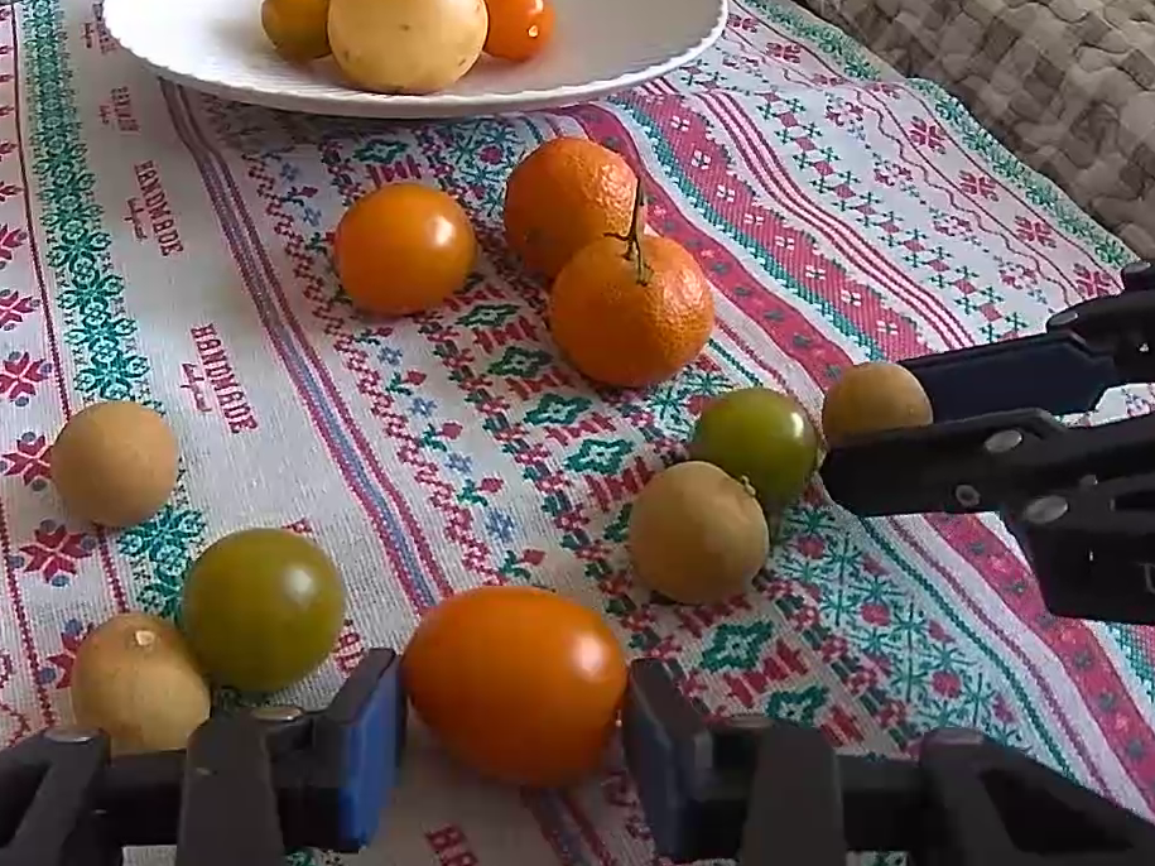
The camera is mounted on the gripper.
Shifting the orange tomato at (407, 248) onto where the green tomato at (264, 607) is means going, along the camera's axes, 0.017 m to the left, 0.076 m down and 0.067 m back.
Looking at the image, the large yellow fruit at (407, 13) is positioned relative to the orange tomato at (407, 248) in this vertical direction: up.
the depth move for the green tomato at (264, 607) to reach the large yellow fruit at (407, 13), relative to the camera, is farther
